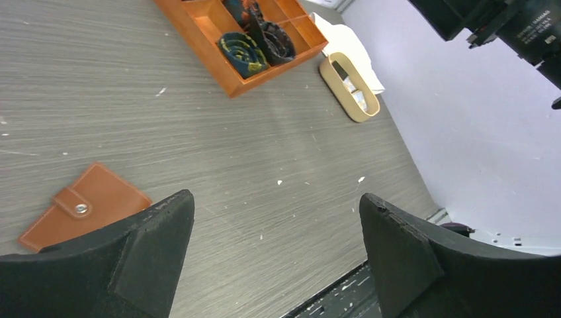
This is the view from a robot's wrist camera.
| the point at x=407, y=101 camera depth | 85.5 cm |
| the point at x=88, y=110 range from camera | 36.4 cm |
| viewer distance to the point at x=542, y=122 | 64.2 cm |
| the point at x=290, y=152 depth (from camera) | 54.6 cm |
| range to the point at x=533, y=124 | 65.4 cm |
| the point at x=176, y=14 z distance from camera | 48.4 cm |
